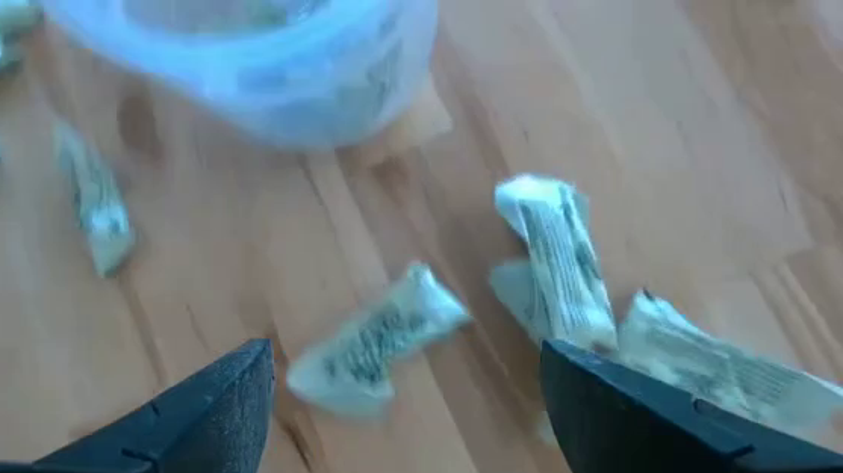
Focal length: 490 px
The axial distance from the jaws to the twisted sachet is 4.9 centimetres.
